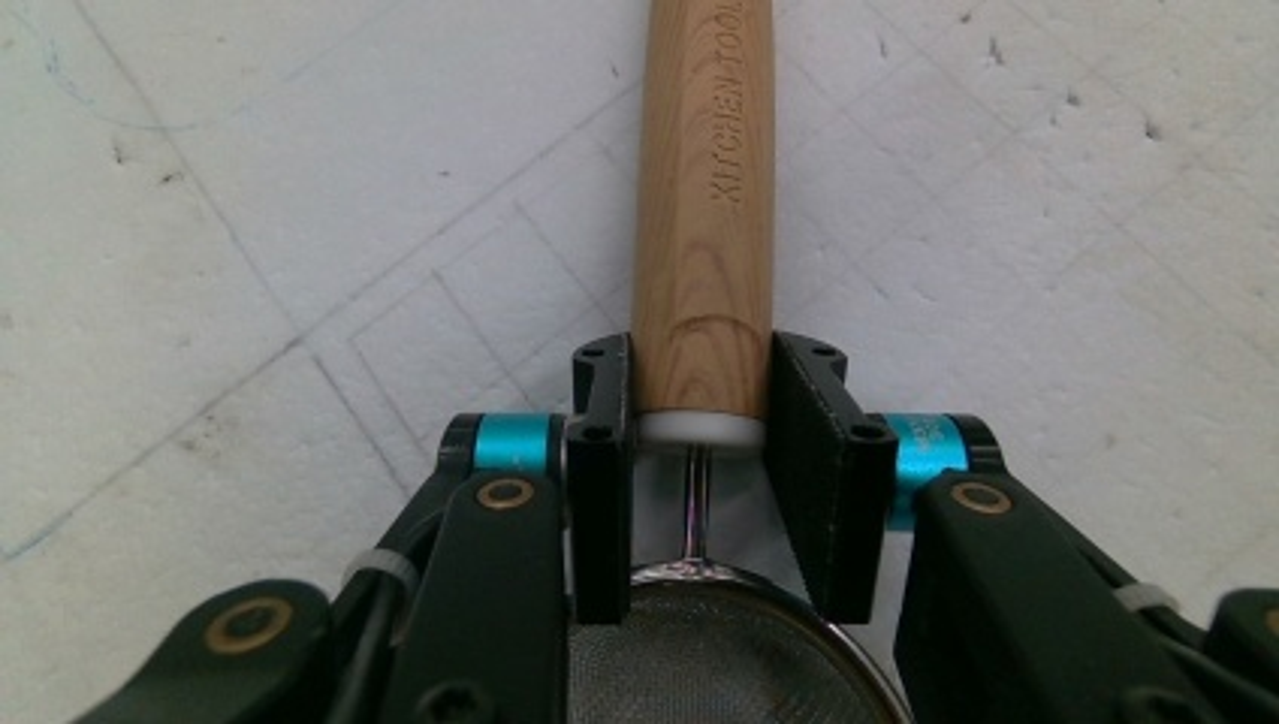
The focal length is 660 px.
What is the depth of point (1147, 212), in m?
0.112
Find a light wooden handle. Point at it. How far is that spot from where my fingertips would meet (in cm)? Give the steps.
Where the fingertips would meet: pixel (699, 398), depth ≈ 11.2 cm
Light wooden handle: pixel (704, 245), depth ≈ 8.5 cm
Ahead = object depth - fingertip depth = 8.5 - 11.2 = -2.7 cm
Right of the fingertips ≈ -0.2 cm
Down from the fingertips ≈ -2.2 cm
Total distance = sqrt(ahead^2 + right^2 + down^2) = sqrt((-2.7)^2 + (-0.2)^2 + (-2.2)^2) = 3.5 cm
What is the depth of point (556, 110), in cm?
12.7
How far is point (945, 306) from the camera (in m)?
0.110
